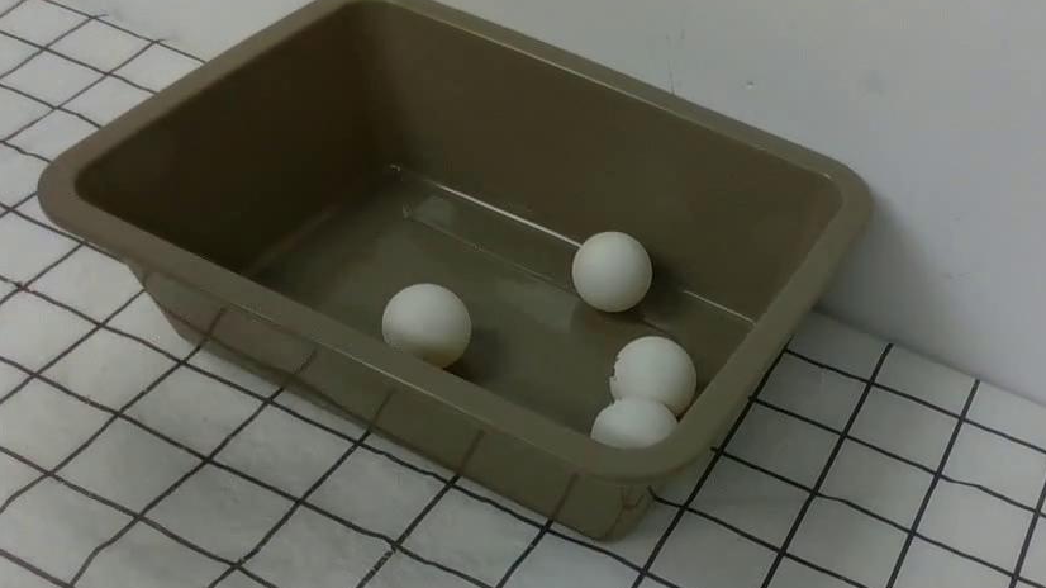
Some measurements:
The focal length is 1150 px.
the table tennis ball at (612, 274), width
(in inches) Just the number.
1.5
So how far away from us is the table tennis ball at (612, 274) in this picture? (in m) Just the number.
0.567
